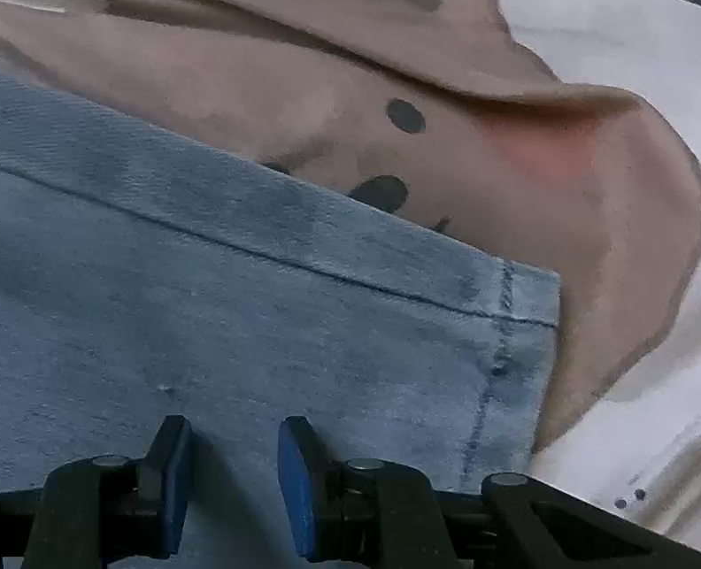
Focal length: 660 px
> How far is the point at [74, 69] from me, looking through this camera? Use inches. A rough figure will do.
6
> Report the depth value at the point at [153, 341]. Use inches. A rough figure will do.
5
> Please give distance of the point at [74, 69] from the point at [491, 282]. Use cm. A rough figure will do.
11
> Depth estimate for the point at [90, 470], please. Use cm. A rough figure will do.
9
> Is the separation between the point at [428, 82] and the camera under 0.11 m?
No.
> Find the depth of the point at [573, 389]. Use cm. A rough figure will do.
16
